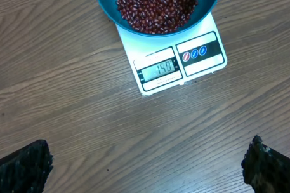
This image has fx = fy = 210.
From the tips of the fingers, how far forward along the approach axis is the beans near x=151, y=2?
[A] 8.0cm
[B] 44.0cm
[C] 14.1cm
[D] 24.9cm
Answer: D
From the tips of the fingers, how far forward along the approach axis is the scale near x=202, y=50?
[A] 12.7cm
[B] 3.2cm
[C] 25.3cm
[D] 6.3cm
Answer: C
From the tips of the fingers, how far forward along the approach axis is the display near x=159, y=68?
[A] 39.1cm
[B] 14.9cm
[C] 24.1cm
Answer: C
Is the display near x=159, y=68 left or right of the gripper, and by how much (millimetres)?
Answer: Right: 13mm
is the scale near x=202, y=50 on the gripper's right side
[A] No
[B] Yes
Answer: B
